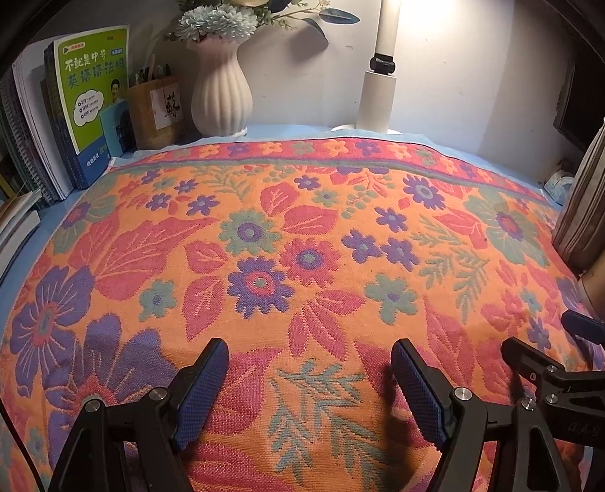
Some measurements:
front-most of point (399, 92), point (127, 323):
Point (127, 323)
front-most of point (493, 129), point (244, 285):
Point (244, 285)
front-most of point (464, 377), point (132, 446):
Point (132, 446)
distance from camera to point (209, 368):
88 mm
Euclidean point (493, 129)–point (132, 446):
650 mm
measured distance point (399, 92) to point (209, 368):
456 mm
